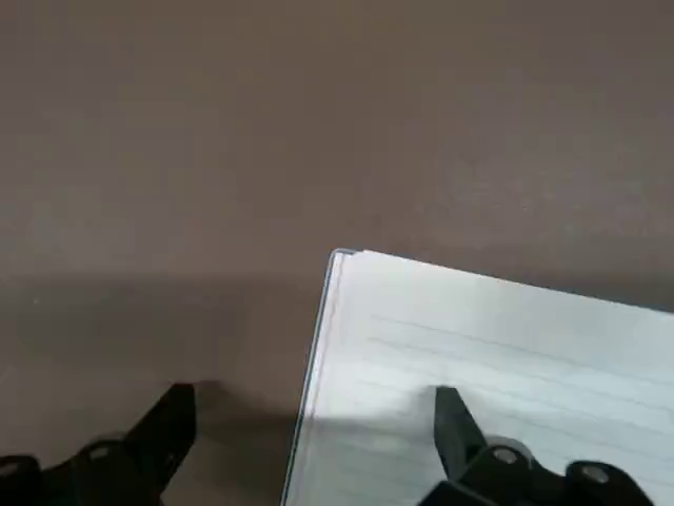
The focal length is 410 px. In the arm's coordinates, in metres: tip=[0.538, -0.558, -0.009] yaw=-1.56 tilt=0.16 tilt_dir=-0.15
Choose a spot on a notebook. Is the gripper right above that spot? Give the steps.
Notebook: at (562, 373)
Where the gripper would land: (317, 391)
Error right in the picture ≈ 0.087 m
Error up in the picture ≈ 0.010 m
Picture right, in the arm's axes = (cos(yaw), sin(yaw)) = (cos(-1.56), sin(-1.56)) = (0.011, -1.000)
Picture up, in the arm's axes = (-sin(yaw), cos(yaw)) = (1.000, 0.011)
Move = error right · picture right + error up · picture up = 0.087 · (0.011, -1.000) + 0.010 · (1.000, 0.011) = (0.011, -0.087) m
New position = tip + move = (0.538, -0.558) + (0.011, -0.087) = (0.549, -0.645) m
Length of the move = √(0.011² + (-0.087)²) = 0.088 m
Lined up (within 0.02 m)? 0.088 ≥ 0.02, so no
